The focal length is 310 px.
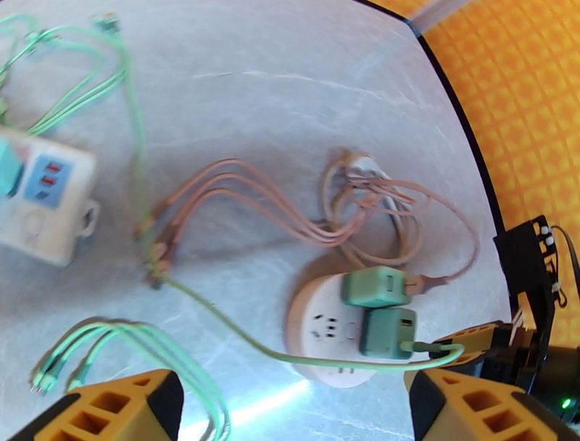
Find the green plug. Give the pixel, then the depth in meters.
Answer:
[388, 332], 0.221 meters

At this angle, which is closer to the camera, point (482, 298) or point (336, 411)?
point (336, 411)

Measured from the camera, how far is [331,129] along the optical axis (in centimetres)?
32.3

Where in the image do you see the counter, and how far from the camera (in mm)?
(254,79), 287 mm

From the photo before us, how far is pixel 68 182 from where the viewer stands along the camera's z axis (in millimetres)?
159

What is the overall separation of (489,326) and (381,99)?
32.7cm

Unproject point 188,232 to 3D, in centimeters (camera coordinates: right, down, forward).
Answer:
(-7.9, 0.0, 22.6)

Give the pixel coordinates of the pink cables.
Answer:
(304, 229)

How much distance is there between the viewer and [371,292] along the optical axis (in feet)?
0.731

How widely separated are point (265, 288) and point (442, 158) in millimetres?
367

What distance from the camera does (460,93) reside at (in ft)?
1.865

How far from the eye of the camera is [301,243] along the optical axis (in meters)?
0.274

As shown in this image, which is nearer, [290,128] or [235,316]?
[235,316]

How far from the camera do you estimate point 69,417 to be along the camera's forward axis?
4.8 cm

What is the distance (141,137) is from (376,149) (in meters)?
0.265

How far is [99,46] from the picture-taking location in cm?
20.7

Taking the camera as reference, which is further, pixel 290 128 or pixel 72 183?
pixel 290 128

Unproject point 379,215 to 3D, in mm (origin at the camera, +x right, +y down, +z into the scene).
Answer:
(97, -19, 331)

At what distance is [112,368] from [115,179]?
0.467 feet

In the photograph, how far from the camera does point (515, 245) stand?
15.0 centimetres

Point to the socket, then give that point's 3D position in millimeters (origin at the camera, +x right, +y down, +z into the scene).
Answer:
(319, 341), at (21, 85, 230)
